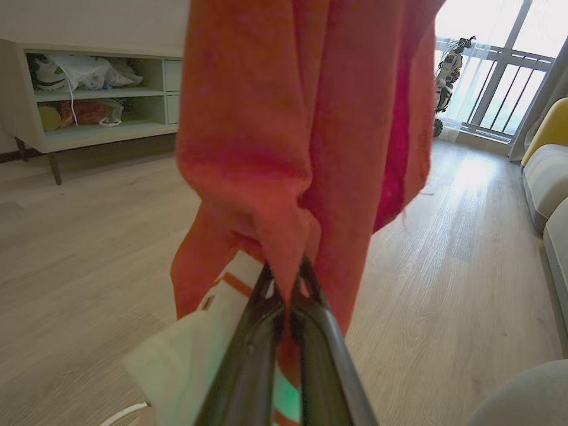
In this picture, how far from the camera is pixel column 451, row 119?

10.9 ft.

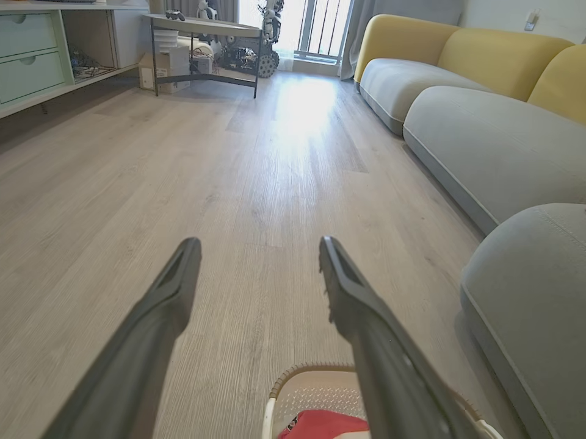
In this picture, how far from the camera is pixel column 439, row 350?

2.3 ft.

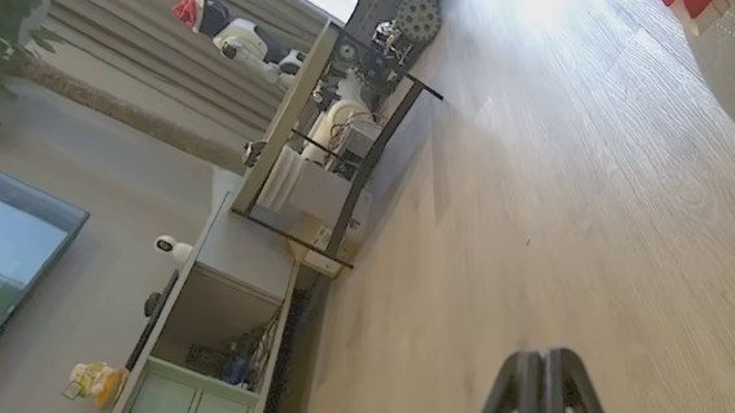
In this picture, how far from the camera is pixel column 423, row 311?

5.3 ft.

